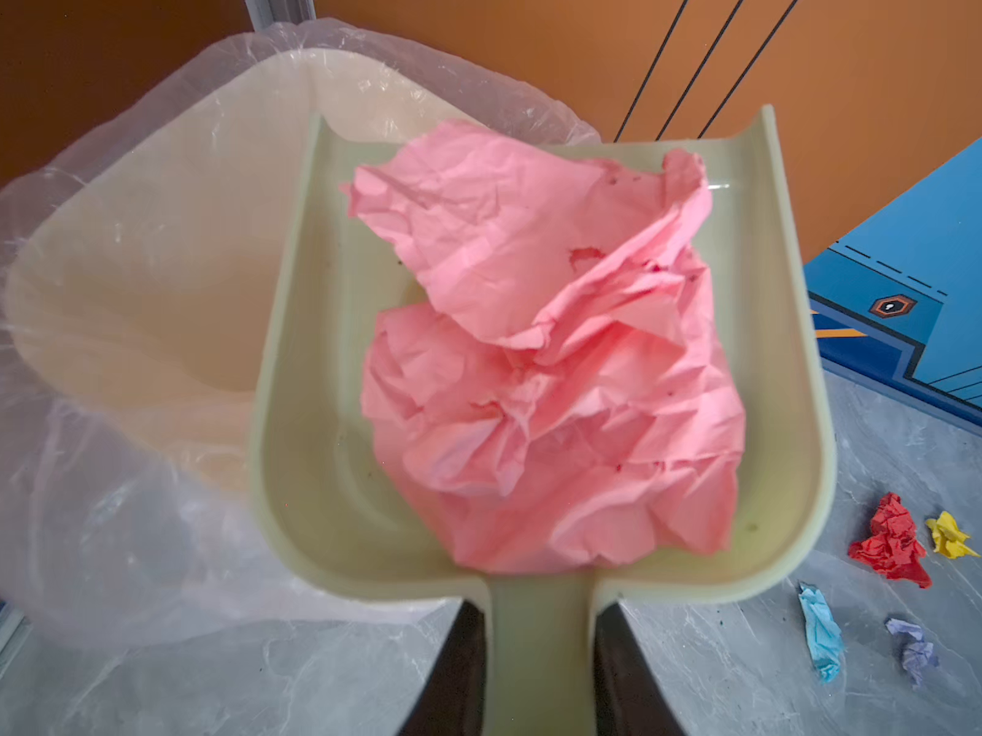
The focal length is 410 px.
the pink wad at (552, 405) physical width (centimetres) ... 8
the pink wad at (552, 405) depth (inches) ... 3
